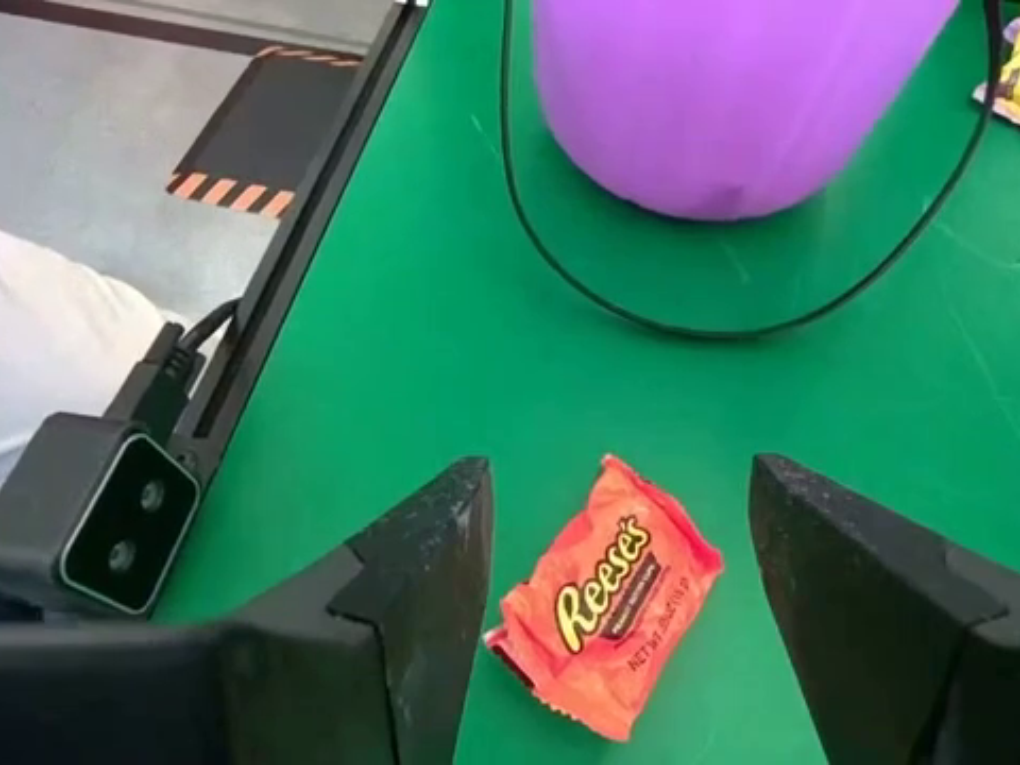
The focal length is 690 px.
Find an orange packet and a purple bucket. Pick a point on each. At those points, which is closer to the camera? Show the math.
Orange packet: pixel (600, 615), depth ≈ 20.0 cm
Purple bucket: pixel (717, 98), depth ≈ 23.1 cm
Compare the depths: 20.0 < 23.1
Answer: orange packet
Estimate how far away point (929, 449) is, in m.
0.26
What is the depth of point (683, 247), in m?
0.30
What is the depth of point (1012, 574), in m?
0.07
